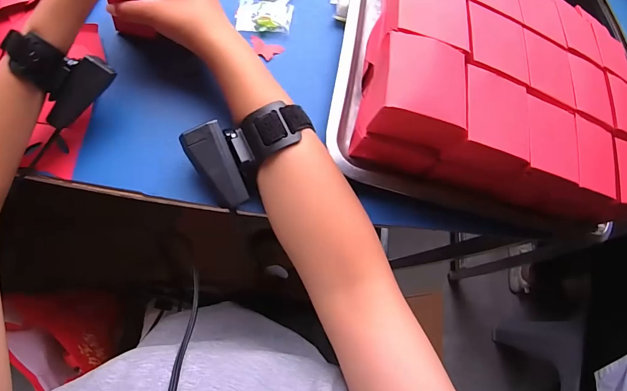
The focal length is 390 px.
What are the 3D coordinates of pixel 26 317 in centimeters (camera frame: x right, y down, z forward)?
(-69.9, 35.2, 74.7)

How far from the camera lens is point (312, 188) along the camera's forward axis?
0.280 metres

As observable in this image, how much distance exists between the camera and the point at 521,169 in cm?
28.3

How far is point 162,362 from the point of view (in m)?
0.242

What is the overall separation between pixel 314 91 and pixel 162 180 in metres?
0.166

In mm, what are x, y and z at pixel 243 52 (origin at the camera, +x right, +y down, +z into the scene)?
(-55, -117, 295)

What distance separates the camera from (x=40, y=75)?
229 mm

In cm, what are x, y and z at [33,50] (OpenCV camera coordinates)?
(-20.7, -10.6, 21.6)

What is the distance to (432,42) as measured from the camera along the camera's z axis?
27.8 centimetres

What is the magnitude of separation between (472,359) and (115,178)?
1336 millimetres

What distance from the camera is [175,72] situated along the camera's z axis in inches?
13.64

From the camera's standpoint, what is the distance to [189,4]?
28.4 cm

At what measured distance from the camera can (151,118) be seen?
1.079ft

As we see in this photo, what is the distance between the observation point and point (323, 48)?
37.4 centimetres

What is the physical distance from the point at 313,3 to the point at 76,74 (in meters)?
0.258

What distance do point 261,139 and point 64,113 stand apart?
17.2cm
